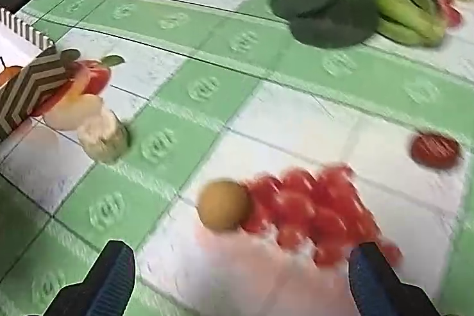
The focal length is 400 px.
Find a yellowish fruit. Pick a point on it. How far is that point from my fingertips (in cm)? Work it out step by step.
Where the fingertips would meet: pixel (244, 253), depth ≈ 12.9 cm
Yellowish fruit: pixel (225, 205), depth ≈ 17.2 cm
Ahead = object depth − fingertip depth = 17.2 − 12.9 = 4.3 cm
Right of the fingertips ≈ -0.8 cm
Down from the fingertips ≈ -1.0 cm
Total distance = √(ahead² + right² + down²) = √(4.3² + (-0.8)² + (-1.0)²) = 4.5 cm
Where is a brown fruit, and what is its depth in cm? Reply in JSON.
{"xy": [431, 150], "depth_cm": 18.2}
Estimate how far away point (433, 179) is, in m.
0.186
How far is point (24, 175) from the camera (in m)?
0.219
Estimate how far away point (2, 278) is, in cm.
17.5
